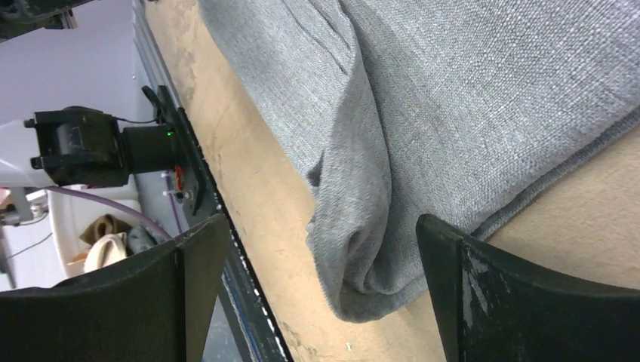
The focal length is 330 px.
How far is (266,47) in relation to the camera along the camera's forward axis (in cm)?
22.1

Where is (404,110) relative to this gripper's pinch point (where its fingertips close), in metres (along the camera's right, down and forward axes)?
(0.039, -0.051, 0.004)

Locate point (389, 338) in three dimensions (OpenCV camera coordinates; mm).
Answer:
(37, 88, 189)

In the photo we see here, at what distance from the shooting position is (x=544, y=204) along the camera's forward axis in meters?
0.11

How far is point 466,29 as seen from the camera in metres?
0.13

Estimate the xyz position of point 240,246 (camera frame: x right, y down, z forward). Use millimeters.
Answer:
(-93, 64, 353)

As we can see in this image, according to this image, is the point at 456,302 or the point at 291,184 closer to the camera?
the point at 456,302

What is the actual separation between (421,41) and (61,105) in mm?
752

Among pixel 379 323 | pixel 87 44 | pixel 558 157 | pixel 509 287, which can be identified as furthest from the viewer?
pixel 87 44

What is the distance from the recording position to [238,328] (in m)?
0.38

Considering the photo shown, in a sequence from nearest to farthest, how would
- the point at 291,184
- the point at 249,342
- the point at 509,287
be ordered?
the point at 509,287 < the point at 291,184 < the point at 249,342

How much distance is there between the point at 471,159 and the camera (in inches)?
5.12

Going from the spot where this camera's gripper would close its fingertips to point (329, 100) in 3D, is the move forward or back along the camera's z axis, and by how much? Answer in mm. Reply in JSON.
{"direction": "forward", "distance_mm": 33}

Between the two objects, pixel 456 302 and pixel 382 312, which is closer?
pixel 456 302

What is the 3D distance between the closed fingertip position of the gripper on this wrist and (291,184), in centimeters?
10.4

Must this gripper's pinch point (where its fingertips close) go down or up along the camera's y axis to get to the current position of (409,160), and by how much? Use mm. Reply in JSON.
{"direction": "up", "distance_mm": 28}

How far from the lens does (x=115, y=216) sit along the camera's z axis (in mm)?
680

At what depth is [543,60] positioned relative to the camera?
10.6cm

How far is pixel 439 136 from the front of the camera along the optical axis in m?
0.14

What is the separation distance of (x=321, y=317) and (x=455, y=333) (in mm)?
152

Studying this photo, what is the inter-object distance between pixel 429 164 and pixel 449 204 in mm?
20

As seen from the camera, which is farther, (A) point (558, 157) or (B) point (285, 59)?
(B) point (285, 59)

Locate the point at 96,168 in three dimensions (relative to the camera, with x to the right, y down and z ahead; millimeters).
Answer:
(-265, -21, 374)

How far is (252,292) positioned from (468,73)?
0.29m

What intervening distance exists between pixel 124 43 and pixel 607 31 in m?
0.72

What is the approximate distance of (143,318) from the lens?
81 mm

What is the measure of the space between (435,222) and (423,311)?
60mm
